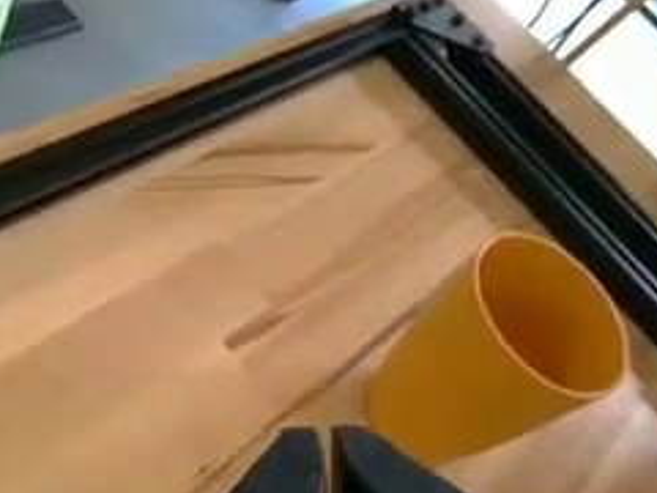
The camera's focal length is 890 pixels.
[request] If I'm looking through this camera, how far away is pixel (105,280)?
[reply] 39.2 cm
[request] Depth reading at pixel (192,1)?
[reply] 199.5 cm
[request] Pixel (209,466) or pixel (127,157), farther from camera?
[reply] pixel (127,157)
[request] So how far away from us is pixel (359,168) in this picture?
[reply] 53.7 cm
[request] Next: pixel (203,384) or pixel (420,305), which is closer to the camera?
[reply] pixel (203,384)
[request] How far apart, point to point, are pixel (127,157) and pixel (359,168)?
[reply] 15.5 cm
